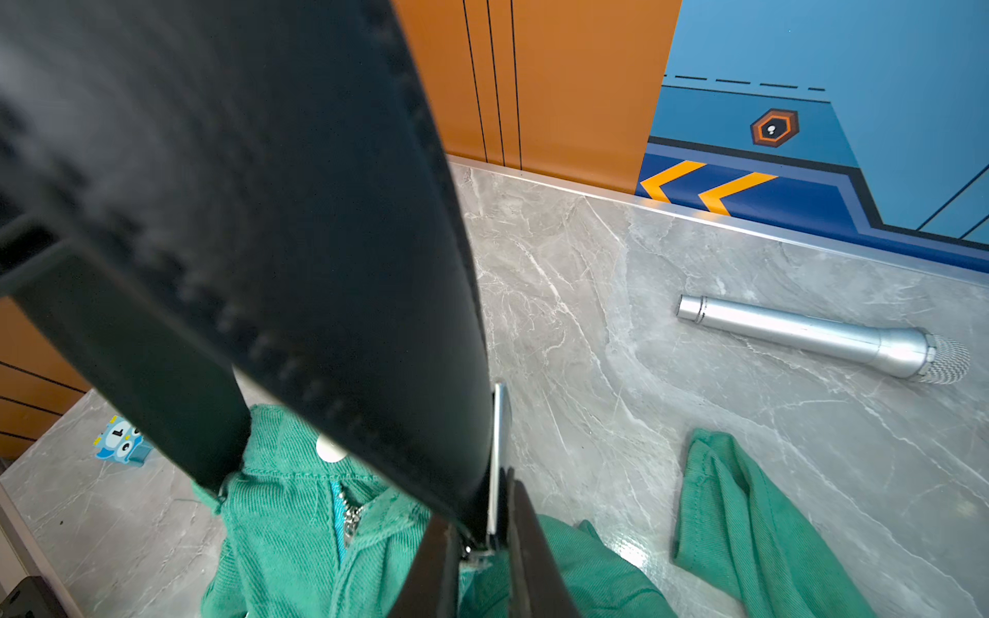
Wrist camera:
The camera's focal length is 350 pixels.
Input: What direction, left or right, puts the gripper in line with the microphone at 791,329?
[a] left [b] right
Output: [b] right
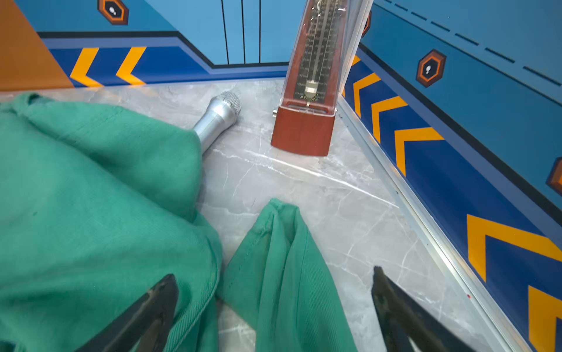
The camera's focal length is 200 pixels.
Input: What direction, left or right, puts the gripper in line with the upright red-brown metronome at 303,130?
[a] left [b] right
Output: [b] right
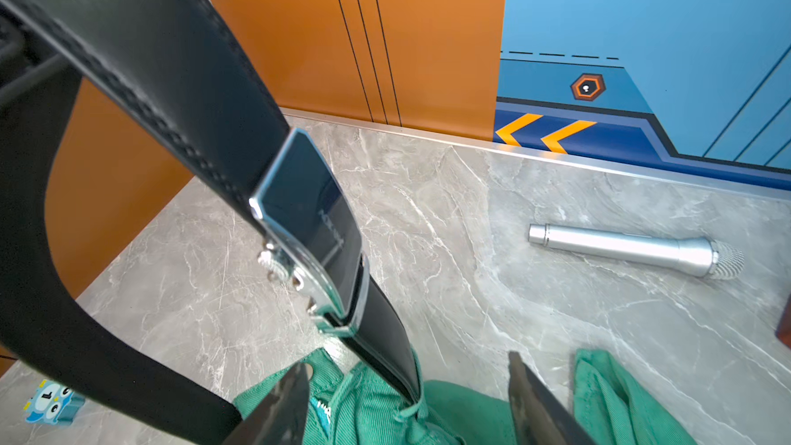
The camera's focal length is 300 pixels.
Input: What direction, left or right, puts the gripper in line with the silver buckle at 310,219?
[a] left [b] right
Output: [a] left
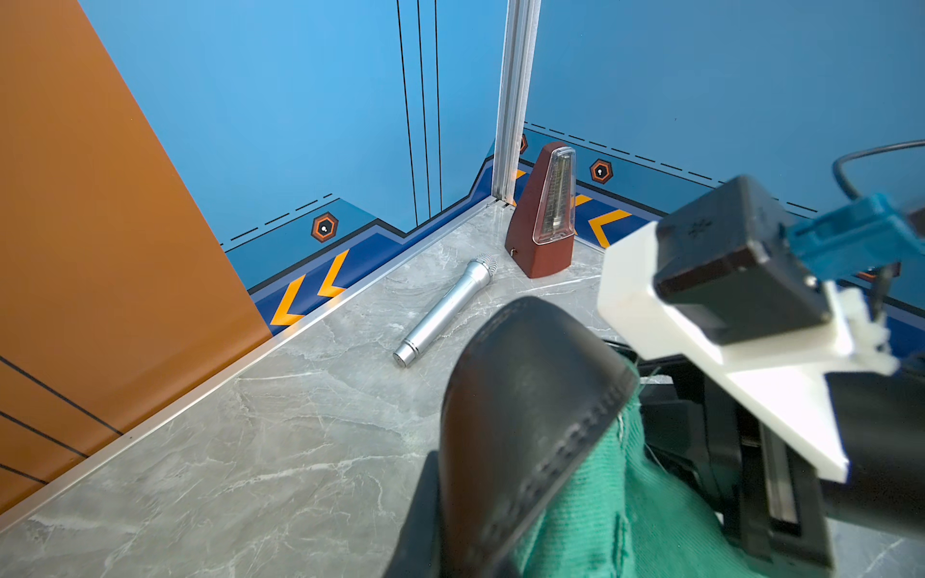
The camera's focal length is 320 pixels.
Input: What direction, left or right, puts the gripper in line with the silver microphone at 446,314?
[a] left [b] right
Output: [a] left
